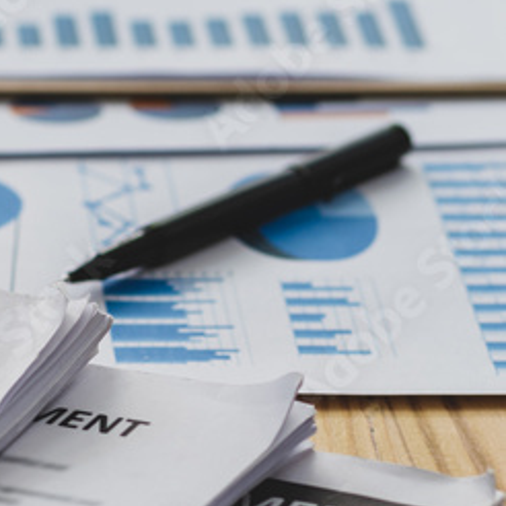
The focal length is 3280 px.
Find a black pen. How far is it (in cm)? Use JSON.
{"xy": [254, 206], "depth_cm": 92.5}
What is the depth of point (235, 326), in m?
0.882
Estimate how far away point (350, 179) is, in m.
0.948
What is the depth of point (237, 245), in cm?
92.2
